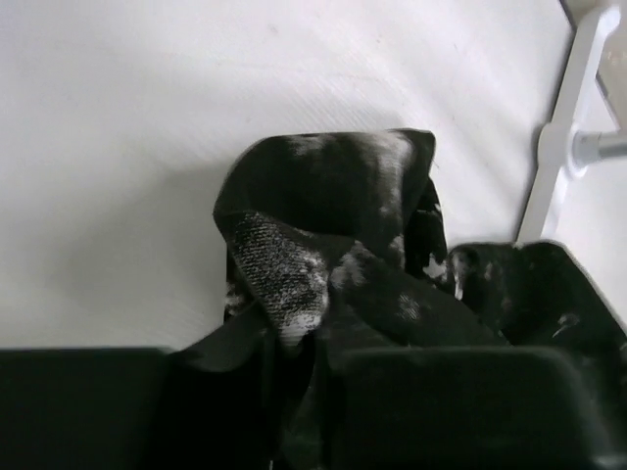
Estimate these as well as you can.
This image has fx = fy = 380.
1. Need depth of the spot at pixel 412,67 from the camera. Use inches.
10.9 in
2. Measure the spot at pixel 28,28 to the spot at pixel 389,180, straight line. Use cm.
16.1 cm
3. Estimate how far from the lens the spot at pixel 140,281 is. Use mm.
173 mm
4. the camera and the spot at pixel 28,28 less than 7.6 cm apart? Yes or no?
no
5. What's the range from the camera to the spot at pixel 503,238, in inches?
13.4 in
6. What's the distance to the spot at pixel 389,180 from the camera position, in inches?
7.0 in
